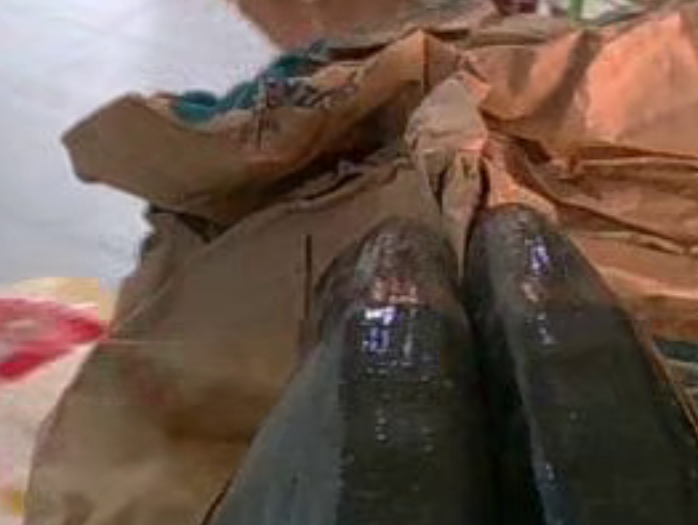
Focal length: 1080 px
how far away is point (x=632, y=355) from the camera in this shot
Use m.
Around 0.072m
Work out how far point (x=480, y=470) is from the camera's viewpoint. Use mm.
Around 66mm
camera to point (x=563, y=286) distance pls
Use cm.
Around 7.8cm
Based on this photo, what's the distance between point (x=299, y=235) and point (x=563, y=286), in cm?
Around 5.3cm
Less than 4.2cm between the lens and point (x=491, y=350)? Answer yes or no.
No
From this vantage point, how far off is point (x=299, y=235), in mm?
Around 126mm
